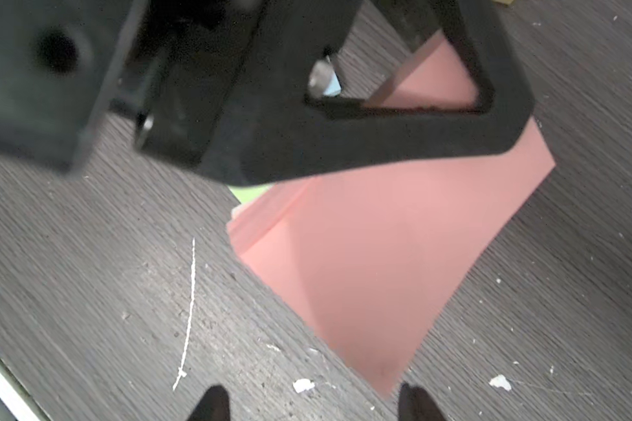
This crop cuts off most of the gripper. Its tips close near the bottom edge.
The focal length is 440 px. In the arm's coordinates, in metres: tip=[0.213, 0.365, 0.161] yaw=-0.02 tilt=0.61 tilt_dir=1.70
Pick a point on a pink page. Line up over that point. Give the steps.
Pink page: pixel (364, 245)
Where the gripper would land: (351, 297)
Offset right in the picture ≈ 0.009 m
Offset up in the picture ≈ 0.033 m
Picture right, in the arm's axes = (cos(yaw), sin(yaw)) = (cos(-0.02), sin(-0.02)) = (1.000, -0.020)
Picture up, in the arm's axes = (-sin(yaw), cos(yaw)) = (0.020, 1.000)
Move = offset right × picture right + offset up × picture up = 0.009 × (1.000, -0.020) + 0.033 × (0.020, 1.000) = (0.010, 0.033) m
Target = tip + move = (0.213, 0.365) + (0.010, 0.033) = (0.223, 0.398) m
Length of the move = √(0.010² + 0.033²) = 0.034 m
Lined up before moving (within 0.02 m)? 0.034 ≥ 0.02, so no
